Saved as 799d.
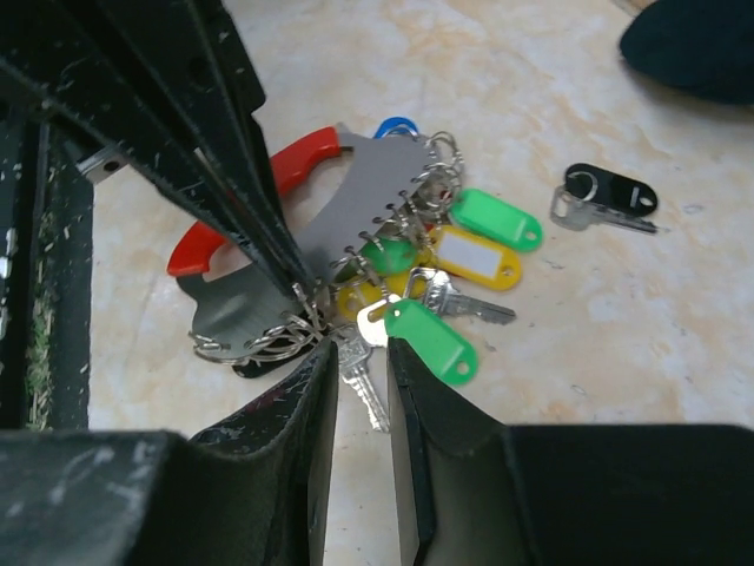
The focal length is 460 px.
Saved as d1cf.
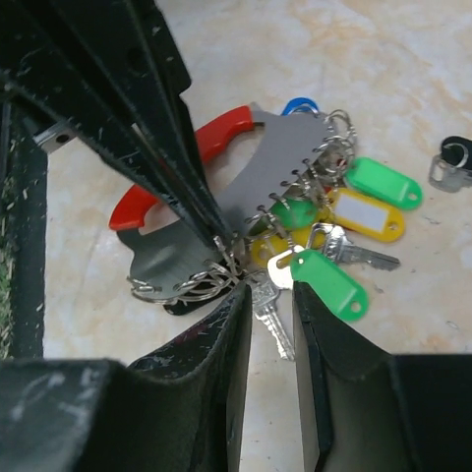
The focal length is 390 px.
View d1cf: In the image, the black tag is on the right.
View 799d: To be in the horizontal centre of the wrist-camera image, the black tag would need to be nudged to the left.
